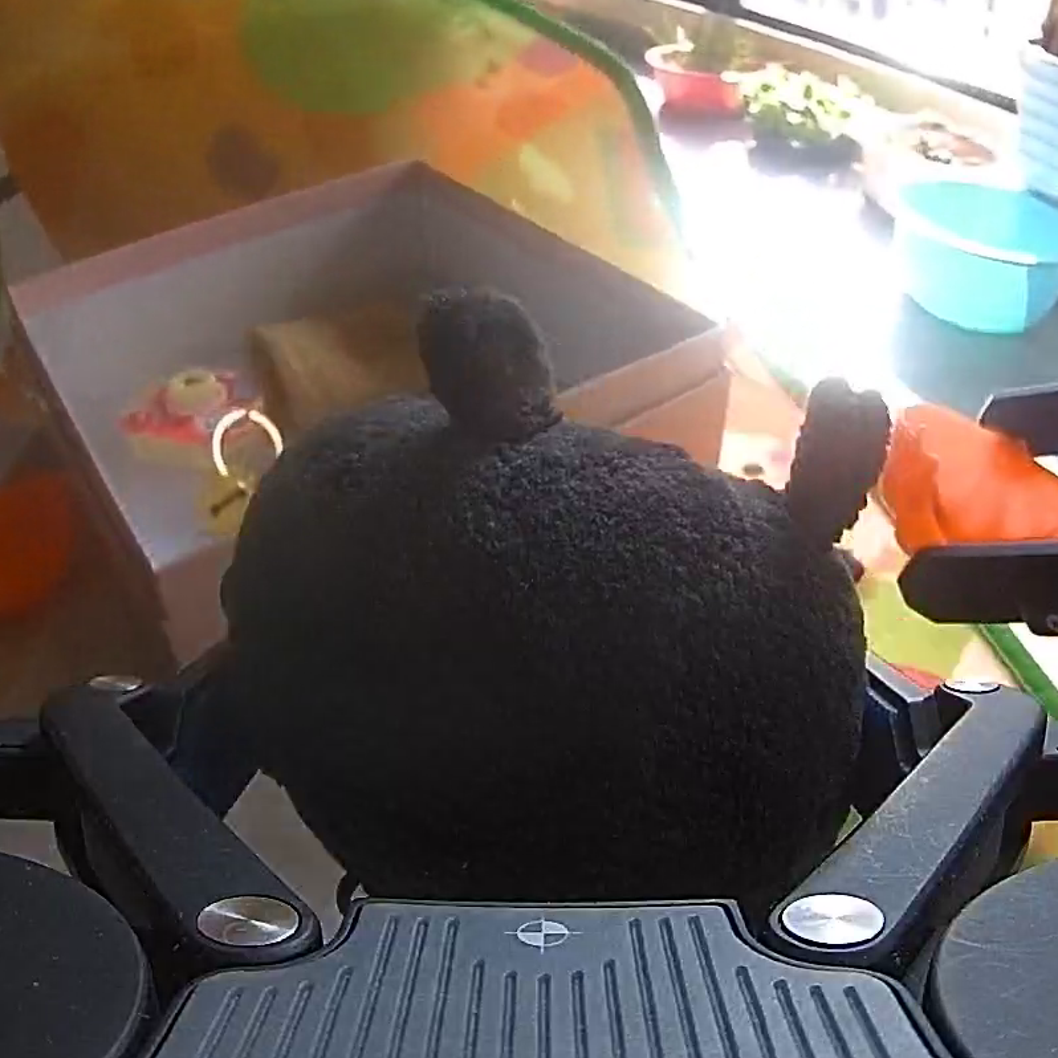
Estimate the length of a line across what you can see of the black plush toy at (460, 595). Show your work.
True size: about 6.7 cm
Endpoints: (227, 575), (862, 632)
Size in the image = sqrt((862 - 227)^2 + (632 - 575)^2) = 638 px
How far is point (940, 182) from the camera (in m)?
1.720
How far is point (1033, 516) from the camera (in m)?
0.188
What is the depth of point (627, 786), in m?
0.084
